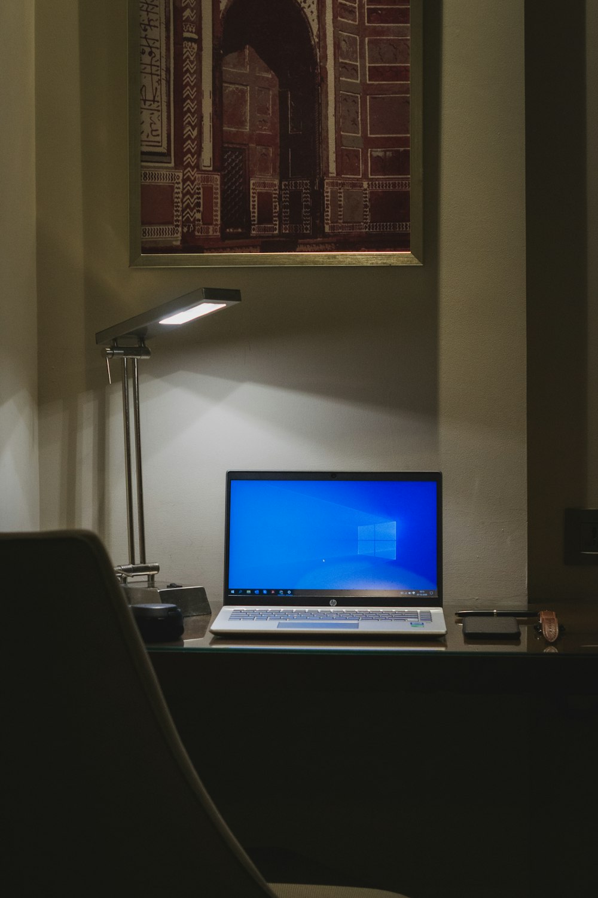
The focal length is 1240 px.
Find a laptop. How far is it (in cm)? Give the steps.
Location: (332, 555)
Edge pixels: (225, 556), (440, 553)
Span in the image = √((440 − 225)² + (556 − 553)²) = 215 px
Actual span ≈ 32.6 cm
Distance from the camera = focal length × actual span ÷ span in the image = 1240 × 32.6 ÷ 215 = 188.0 cm
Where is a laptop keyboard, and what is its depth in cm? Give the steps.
Location: (331, 613)
Edge pixels: (231, 613), (430, 615)
Span in the image = √((430 − 231)² + (615 − 613)²) = 199 px
Actual span ≈ 29.0 cm
Distance from the camera = focal length × actual span ÷ span in the image = 1240 × 29.0 ÷ 199 = 180.7 cm
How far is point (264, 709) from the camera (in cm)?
201.9
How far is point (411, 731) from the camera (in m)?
2.006
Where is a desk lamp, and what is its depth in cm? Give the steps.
Location: (133, 352)
Edge pixels: (146, 600), (157, 306)
Span in the image = √((157 − 146)² + (600 − 306)²) = 294 px
Actual span ≈ 44.2 cm
Distance from the camera = focal length × actual span ÷ span in the image = 1240 × 44.2 ÷ 294 = 186.4 cm
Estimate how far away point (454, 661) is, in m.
1.623
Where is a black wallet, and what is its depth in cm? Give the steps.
Location: (491, 628)
Edge pixels: (463, 627), (520, 631)
Span in the image = √((520 − 463)² + (631 − 627)²) = 57 px
Actual span ≈ 7.9 cm
Distance from the camera = focal length × actual span ÷ span in the image = 1240 × 7.9 ÷ 57 = 171.9 cm
